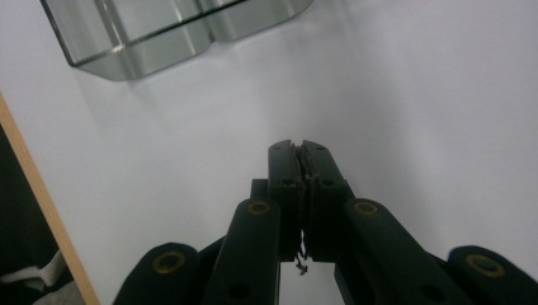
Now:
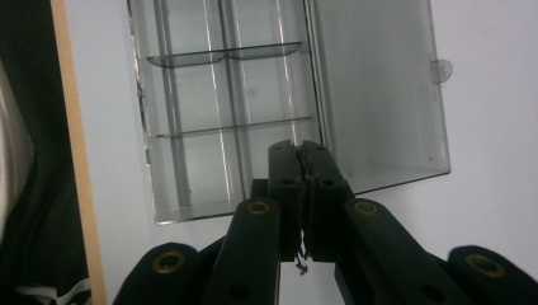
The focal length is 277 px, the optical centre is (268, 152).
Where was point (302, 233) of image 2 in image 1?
on the gripper
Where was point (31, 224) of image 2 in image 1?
out of view
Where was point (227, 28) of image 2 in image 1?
out of view
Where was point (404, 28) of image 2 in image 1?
out of view
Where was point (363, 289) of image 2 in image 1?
on the gripper
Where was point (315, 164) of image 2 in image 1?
on the gripper
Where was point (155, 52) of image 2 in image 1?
out of view
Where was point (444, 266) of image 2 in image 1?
on the gripper
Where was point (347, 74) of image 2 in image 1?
out of view
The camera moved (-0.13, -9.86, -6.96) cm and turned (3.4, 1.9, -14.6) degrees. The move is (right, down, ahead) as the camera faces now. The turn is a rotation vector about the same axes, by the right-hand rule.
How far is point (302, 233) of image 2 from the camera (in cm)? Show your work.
Same point in image 1: it moves with the camera, so can't triangulate
Depth ≈ 8.4 cm
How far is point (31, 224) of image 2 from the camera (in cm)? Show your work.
Same point in image 1: out of view, so can't triangulate
Depth ≈ 27.8 cm
